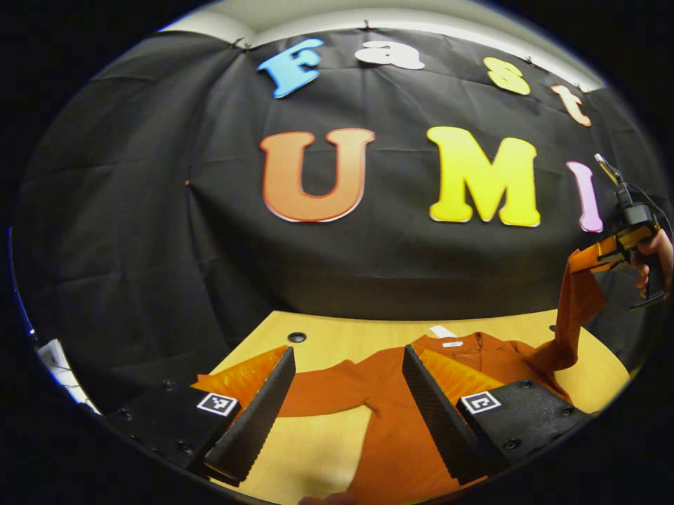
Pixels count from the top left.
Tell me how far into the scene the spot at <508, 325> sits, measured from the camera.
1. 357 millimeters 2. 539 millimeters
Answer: 2. 539 millimeters
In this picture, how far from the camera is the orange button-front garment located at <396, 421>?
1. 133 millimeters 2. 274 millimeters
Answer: 2. 274 millimeters
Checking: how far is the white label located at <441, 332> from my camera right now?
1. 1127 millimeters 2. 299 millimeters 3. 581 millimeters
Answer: 3. 581 millimeters
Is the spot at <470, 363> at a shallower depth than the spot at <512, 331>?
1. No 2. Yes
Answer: 2. Yes
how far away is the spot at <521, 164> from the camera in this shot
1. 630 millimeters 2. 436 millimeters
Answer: 2. 436 millimeters
